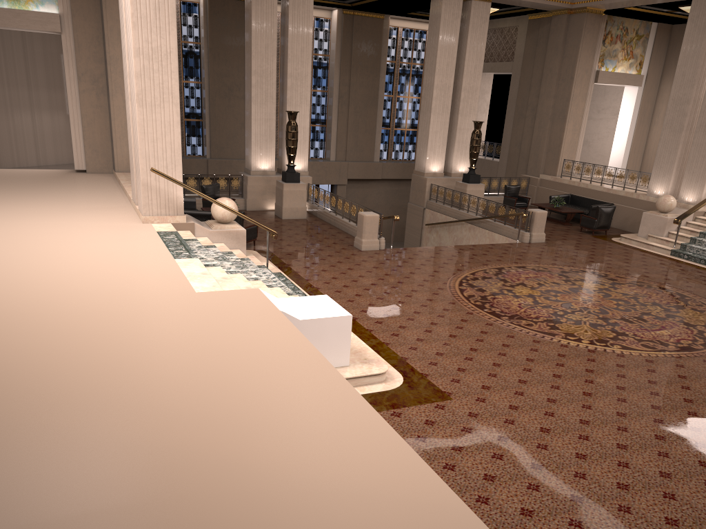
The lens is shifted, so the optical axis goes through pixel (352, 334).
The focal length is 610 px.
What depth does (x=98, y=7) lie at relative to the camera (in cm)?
1453

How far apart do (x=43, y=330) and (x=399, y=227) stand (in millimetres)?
23417

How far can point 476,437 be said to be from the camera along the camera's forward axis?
6382mm

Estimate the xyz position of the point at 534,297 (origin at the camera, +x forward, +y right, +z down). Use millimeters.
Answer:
(11275, 3372, -686)

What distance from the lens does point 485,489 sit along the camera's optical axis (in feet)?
18.1

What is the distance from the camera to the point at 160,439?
4.18 meters

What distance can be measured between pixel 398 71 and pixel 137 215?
1814cm

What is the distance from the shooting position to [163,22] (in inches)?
378

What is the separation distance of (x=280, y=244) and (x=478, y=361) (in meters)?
6.95

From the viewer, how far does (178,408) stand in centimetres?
460

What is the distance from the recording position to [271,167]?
1763 cm

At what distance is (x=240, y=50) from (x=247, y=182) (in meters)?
8.04

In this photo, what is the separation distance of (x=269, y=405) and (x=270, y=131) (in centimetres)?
1413

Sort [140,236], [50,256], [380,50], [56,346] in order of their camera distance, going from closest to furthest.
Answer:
[56,346] < [50,256] < [140,236] < [380,50]

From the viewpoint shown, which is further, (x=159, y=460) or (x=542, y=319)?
(x=542, y=319)

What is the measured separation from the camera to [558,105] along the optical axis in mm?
20720

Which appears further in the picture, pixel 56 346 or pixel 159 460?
pixel 56 346

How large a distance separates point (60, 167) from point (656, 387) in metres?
20.4

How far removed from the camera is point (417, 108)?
2677cm

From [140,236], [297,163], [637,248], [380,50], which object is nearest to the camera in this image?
[140,236]

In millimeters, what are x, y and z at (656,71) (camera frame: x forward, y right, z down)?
(22183, 11066, -9584)

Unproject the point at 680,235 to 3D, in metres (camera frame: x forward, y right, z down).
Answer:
(15.76, 8.51, -2.55)

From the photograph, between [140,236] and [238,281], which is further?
[140,236]
